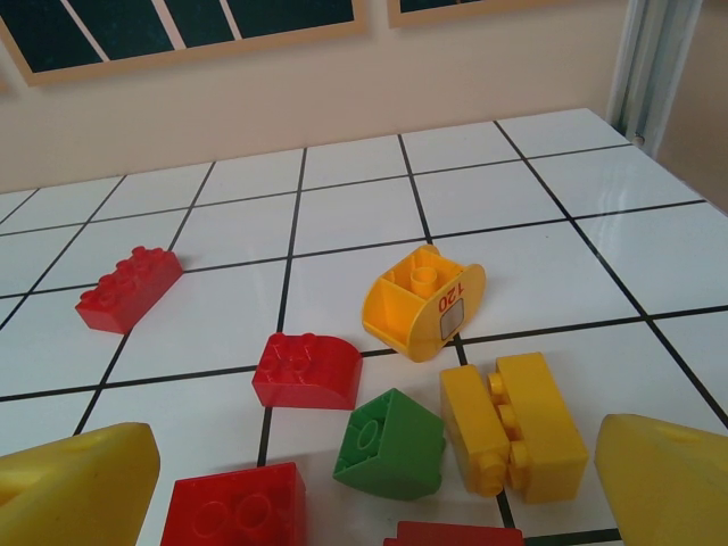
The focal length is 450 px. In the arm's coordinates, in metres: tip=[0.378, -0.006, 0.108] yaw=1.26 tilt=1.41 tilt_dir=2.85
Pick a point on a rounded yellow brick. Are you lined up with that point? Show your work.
Rounded yellow brick: at (422, 302)
Where the gripper would land if lowered vertically: below the picture
Gap right in the picture ~ 0.019 m
Gap up in the picture ~ 0.106 m
Picture right, in the arm's axes = (cos(yaw), sin(yaw)) = (cos(1.26), sin(1.26)) = (0.306, 0.952)
Picture up, in the arm's axes = (-sin(yaw), cos(yaw)) = (-0.952, 0.306)
Move = gap right * picture right + gap up * picture up = 0.019 * (0.306, 0.952) + 0.106 * (-0.952, 0.306) = (-0.095, 0.051) m
Target = tip + move = (0.378, -0.006) + (-0.095, 0.051) = (0.283, 0.045) m
Distance to move = sqrt((-0.095)**2 + 0.051**2) = 0.108 m
Lined up (within 0.02 m)? 0.108 >= 0.02, so no
